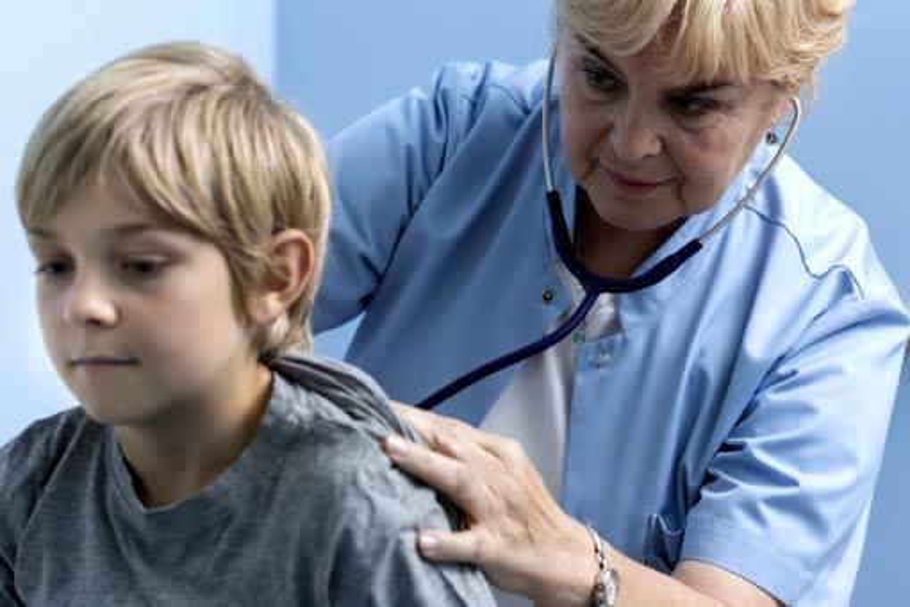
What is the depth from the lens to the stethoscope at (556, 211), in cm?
176.3
